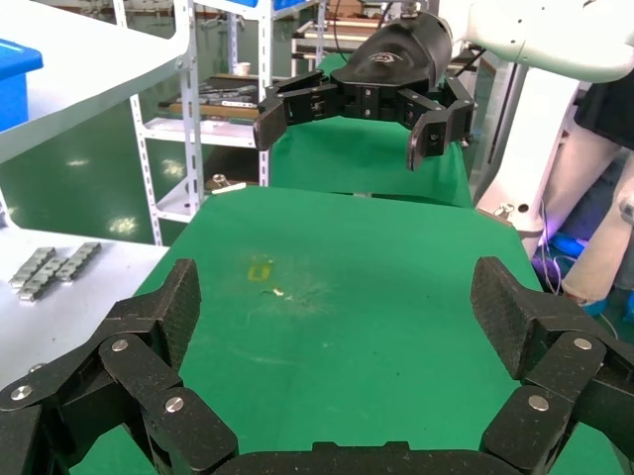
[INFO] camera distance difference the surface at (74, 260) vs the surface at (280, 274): 187 mm.
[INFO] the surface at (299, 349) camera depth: 548 mm.
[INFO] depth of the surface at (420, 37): 365 mm.
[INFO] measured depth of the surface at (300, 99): 330 mm.
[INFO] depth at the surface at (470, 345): 577 mm.
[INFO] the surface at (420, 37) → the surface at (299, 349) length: 378 mm.
